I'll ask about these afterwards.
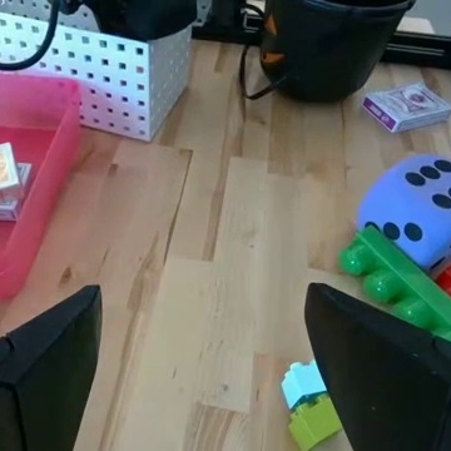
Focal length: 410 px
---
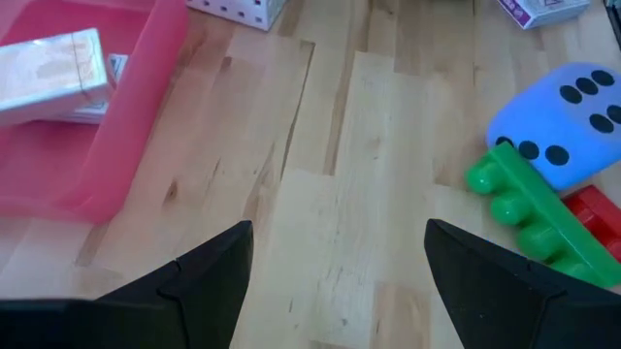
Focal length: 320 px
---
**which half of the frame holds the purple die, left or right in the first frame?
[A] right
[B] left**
A

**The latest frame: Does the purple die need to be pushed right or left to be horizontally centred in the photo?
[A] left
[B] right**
A

